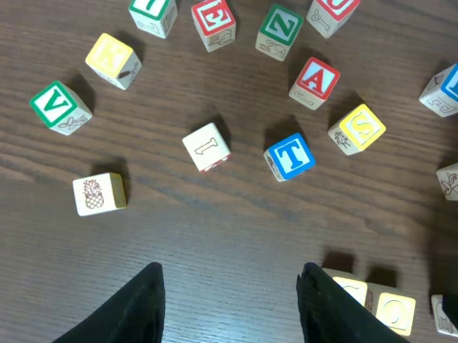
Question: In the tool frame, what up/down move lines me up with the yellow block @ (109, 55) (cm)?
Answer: 4.6 up

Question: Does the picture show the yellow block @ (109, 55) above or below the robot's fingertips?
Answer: Above.

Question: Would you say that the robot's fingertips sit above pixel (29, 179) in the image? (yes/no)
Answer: No.

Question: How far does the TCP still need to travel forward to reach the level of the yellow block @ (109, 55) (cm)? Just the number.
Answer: 20.1

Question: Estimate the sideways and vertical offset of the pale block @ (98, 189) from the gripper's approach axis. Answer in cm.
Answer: 10.4 to the left and 4.9 down

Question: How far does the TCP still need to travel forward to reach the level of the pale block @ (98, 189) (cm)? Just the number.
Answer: 14.5

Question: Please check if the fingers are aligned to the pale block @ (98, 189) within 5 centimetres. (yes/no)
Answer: No.

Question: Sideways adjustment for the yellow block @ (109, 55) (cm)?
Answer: 9.9 to the left

